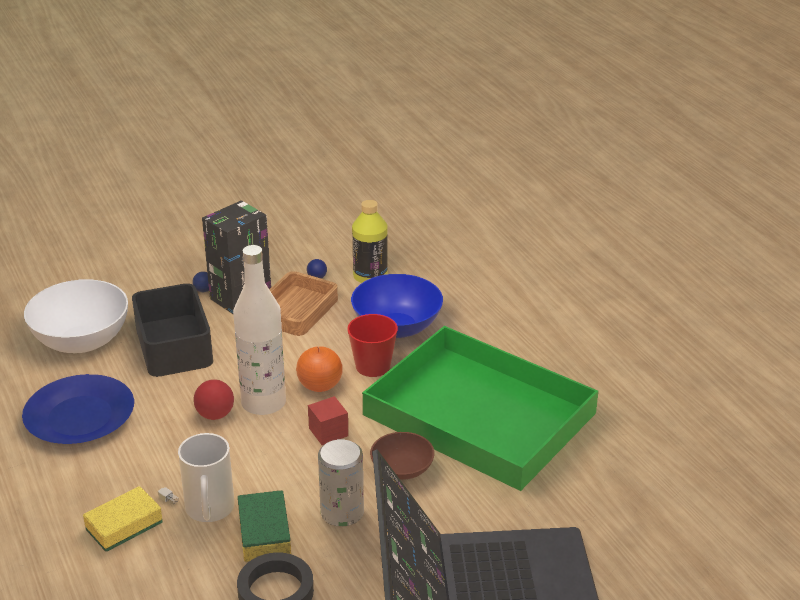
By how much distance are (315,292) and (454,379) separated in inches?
14.59

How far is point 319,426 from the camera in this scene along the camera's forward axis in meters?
2.063

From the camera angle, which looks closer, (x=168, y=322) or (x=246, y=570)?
(x=246, y=570)

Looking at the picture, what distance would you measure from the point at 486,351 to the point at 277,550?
56.6 cm

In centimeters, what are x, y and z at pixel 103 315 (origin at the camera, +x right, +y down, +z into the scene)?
(-54.4, 2.8, 235.4)

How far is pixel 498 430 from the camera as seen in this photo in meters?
2.106

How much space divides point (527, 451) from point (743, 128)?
4.274ft

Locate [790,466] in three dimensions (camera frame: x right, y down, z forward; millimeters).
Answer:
(621, 265, 2039)

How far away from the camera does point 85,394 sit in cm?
218.0

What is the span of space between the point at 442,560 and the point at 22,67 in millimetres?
2031

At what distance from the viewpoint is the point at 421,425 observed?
6.768 feet

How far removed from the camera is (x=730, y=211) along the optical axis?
2.700 metres

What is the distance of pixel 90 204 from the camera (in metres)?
2.721

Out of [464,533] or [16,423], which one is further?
[16,423]

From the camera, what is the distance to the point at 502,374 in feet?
7.319

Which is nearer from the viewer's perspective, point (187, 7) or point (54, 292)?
point (54, 292)

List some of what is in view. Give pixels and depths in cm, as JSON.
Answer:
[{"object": "plate", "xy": [78, 409], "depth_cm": 214.8}, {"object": "sponge", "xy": [263, 524], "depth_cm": 187.9}]

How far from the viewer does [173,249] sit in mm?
2573
